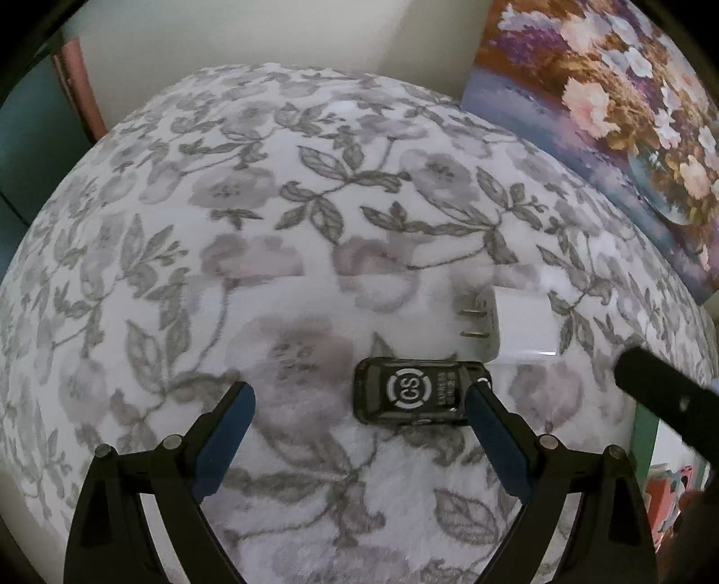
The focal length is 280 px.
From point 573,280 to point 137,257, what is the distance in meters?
0.339

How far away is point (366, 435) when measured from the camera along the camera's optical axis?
0.418ft

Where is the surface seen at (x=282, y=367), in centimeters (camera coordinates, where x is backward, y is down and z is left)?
(-13.7, 3.0, 3.9)

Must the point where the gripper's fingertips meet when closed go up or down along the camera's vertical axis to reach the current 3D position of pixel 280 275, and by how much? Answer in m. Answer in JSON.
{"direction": "up", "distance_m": 0.054}

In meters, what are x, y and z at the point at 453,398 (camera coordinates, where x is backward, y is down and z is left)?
(-0.113, 0.040, -0.042)

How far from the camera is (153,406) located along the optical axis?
12.0cm

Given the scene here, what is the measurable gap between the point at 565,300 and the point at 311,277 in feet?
0.605

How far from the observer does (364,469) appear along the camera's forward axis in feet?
0.397

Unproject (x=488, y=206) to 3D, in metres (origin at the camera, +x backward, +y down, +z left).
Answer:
(-0.193, -0.082, -0.105)

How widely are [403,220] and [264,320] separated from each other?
11.0cm

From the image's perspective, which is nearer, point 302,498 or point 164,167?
point 302,498

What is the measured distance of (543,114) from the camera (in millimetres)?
213

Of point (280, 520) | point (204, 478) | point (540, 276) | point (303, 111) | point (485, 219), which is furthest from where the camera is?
point (303, 111)

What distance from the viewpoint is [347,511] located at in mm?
111

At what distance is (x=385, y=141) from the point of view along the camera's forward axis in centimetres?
21.5

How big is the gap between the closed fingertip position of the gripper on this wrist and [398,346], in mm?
30

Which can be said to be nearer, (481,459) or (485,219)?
(481,459)

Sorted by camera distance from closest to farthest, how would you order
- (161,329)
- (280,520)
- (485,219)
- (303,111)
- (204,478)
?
(204,478), (280,520), (161,329), (485,219), (303,111)

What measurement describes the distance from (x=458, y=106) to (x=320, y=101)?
17.3 cm

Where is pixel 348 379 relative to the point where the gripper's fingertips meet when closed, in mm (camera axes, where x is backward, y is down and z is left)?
(-6, 1, 5)

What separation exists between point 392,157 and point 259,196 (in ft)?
0.369

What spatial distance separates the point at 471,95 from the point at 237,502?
1.431 feet

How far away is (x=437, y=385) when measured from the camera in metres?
0.114

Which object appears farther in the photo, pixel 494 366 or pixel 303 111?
pixel 303 111

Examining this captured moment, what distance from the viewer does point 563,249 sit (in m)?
0.185

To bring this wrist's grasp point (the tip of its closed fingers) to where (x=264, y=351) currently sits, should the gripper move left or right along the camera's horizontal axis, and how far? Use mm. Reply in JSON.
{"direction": "left", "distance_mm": 49}

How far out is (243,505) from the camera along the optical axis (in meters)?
0.107
